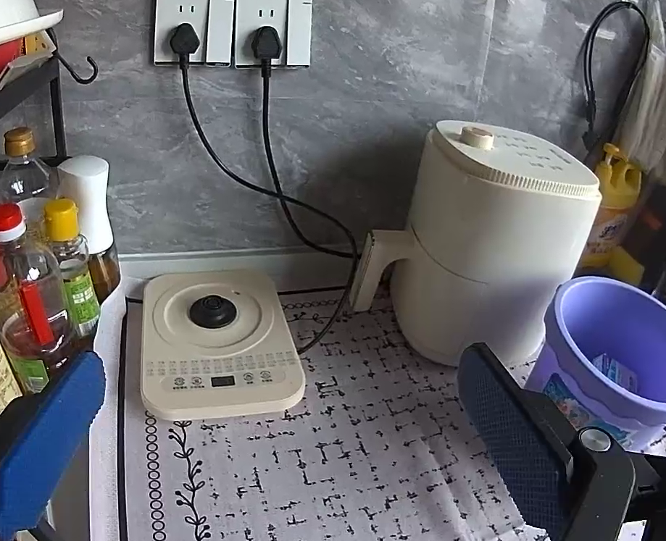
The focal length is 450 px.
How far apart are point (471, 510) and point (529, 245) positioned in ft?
0.888

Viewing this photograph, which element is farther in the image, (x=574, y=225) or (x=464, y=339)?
(x=464, y=339)

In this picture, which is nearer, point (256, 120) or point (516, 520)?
point (516, 520)

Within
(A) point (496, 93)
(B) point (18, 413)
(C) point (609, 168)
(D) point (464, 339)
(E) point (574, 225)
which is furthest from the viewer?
(C) point (609, 168)

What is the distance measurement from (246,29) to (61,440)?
18.07 inches

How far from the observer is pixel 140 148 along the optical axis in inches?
18.69

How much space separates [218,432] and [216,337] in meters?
0.115

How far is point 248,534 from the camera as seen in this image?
0.333 meters

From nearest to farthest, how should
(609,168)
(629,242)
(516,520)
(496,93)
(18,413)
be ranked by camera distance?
1. (18,413)
2. (516,520)
3. (496,93)
4. (609,168)
5. (629,242)

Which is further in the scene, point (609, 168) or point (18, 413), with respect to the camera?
point (609, 168)

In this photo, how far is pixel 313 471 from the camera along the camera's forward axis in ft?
1.310

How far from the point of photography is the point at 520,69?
0.571 m

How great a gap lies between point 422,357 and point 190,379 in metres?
0.282

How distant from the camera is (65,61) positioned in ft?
1.256

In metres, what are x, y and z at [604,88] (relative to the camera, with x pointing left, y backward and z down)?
(-0.493, -0.636, -0.301)

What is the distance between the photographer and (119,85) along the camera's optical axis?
423 millimetres

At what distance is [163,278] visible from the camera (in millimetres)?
557

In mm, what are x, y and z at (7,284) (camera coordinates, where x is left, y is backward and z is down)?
(272, -305, 19)

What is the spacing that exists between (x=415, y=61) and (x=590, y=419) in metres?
0.456

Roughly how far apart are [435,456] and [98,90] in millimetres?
538

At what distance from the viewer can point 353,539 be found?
344 millimetres

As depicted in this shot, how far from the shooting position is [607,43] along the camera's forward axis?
1.928 feet

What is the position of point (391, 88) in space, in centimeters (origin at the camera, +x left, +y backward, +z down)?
(-7.9, -53.2, -22.8)
